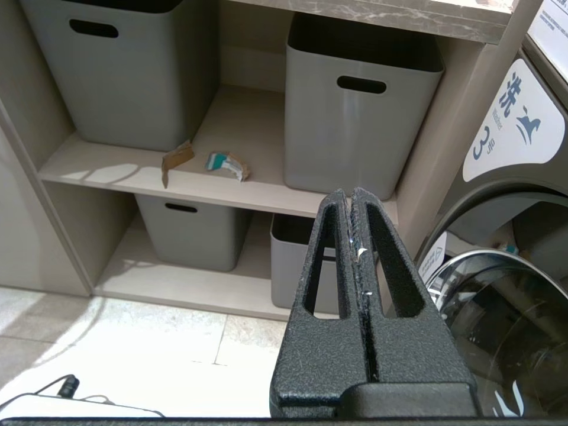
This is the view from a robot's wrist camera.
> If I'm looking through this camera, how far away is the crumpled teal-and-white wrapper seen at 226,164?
approx. 31.5 in
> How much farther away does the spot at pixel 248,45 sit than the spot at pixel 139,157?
approx. 5.5 in
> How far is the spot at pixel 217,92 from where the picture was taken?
approx. 38.4 in
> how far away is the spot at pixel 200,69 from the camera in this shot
approx. 32.6 in
